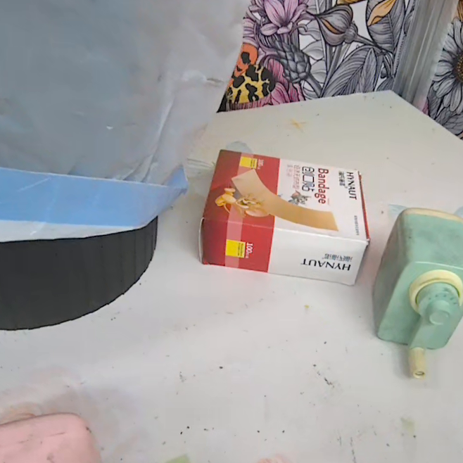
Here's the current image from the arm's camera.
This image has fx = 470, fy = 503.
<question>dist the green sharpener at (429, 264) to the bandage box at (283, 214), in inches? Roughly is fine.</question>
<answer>5 in</answer>
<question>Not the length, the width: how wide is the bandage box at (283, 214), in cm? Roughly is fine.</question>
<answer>13 cm</answer>
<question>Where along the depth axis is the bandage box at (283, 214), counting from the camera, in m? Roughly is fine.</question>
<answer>0.39 m</answer>
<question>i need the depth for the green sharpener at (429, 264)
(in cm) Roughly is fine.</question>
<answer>31 cm</answer>
